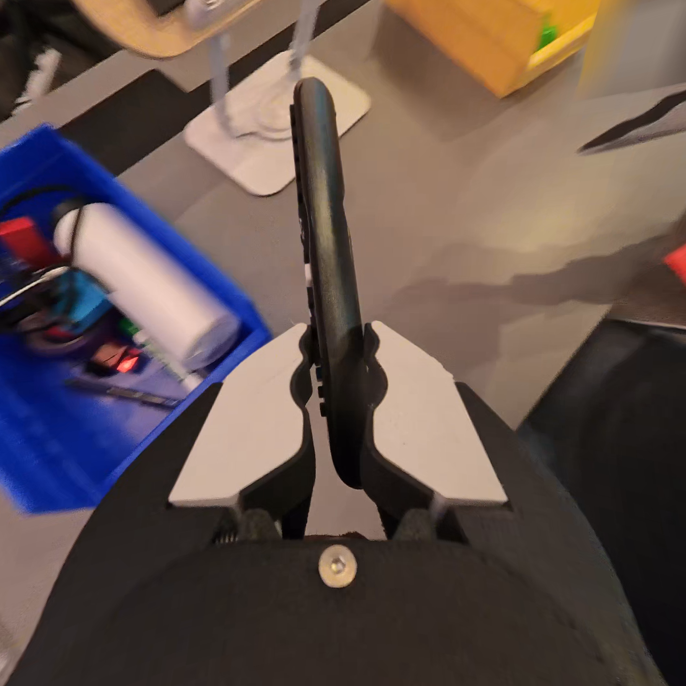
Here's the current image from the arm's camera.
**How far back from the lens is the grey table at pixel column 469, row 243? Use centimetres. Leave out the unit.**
39.7

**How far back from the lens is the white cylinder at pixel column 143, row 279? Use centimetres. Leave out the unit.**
28.5

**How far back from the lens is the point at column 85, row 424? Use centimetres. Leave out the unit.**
31.6

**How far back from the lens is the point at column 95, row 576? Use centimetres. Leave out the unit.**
5.0

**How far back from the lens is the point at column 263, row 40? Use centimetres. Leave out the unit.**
48.8

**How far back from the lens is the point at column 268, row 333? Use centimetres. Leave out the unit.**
29.8

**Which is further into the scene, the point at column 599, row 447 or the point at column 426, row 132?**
point at column 426, row 132

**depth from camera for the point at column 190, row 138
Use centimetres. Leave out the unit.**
42.6

